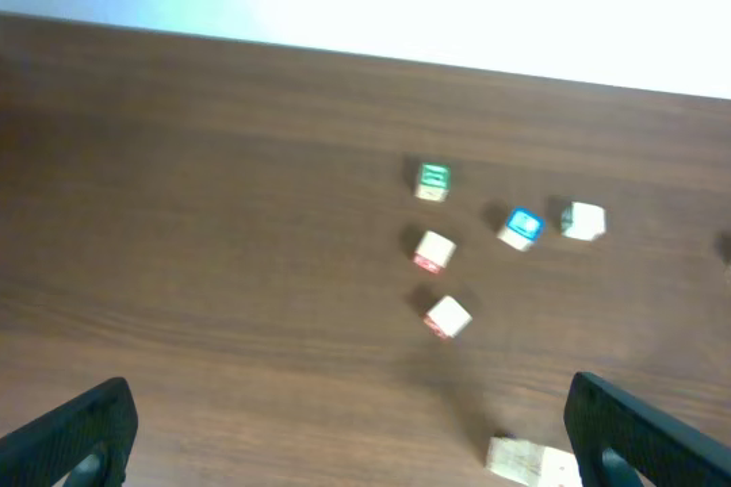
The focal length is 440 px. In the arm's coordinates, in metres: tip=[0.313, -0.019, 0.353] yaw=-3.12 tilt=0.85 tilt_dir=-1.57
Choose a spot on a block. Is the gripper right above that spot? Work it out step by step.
Block: pixel (520, 232)
Where the gripper would land: (340, 420)
Error right in the image ≈ 0.191 m
Error up in the image ≈ 0.194 m
Image right, in the arm's axes = (cos(yaw), sin(yaw)) = (cos(-3.12), sin(-3.12)) = (-1.000, -0.022)
Image up, in the arm's axes = (-sin(yaw), cos(yaw)) = (0.022, -1.000)
Move = error right × image right + error up × image up = 0.191 × (-1.000, -0.022) + 0.194 × (0.022, -1.000) = (-0.187, -0.198) m
New position = tip + move = (0.313, -0.019) + (-0.187, -0.198) = (0.126, -0.217) m
Length of the move = √((-0.187)² + (-0.198)²) = 0.272 m
Lined up (within 0.02 m)? 0.272 ≥ 0.02, so no
